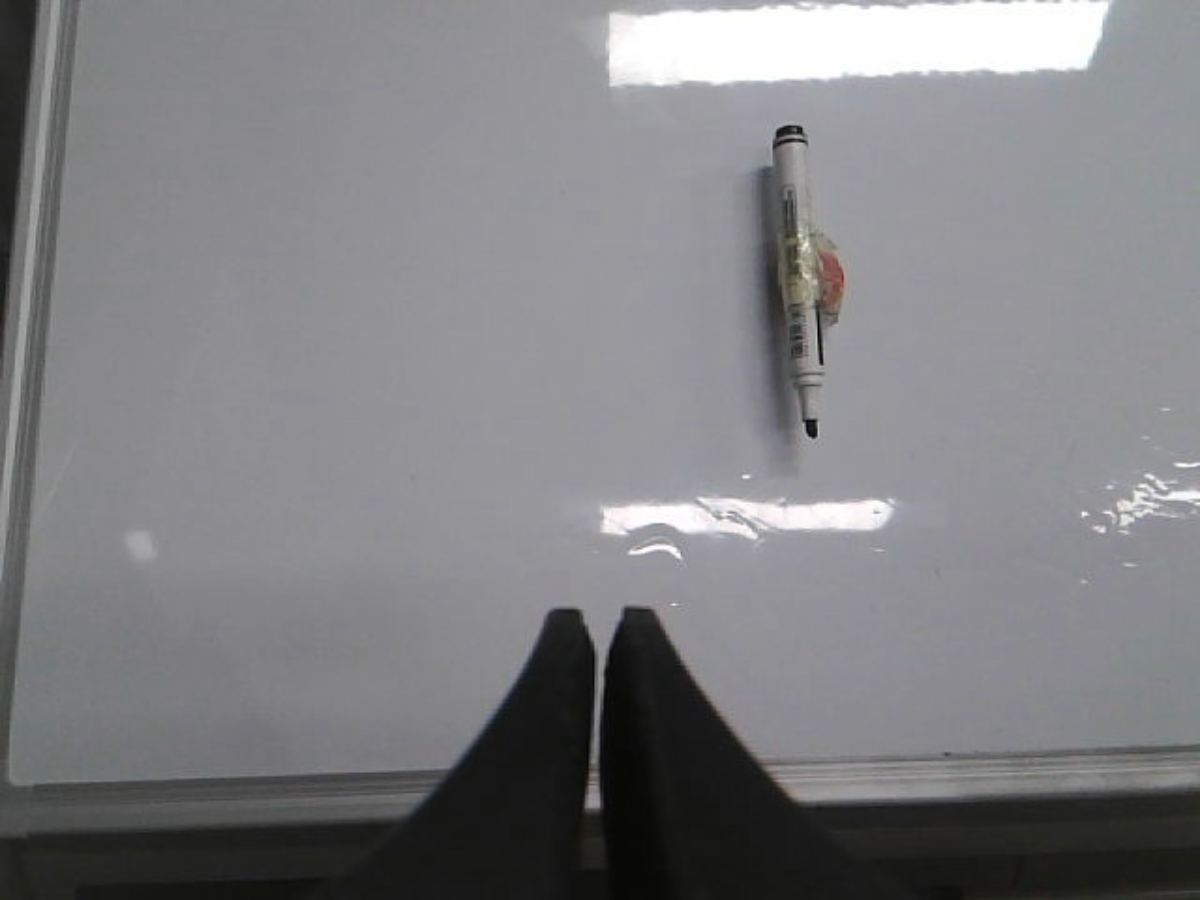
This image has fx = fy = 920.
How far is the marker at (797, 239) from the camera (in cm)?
40.8
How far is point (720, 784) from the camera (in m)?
0.076
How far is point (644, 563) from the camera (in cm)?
39.1
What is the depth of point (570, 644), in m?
0.100
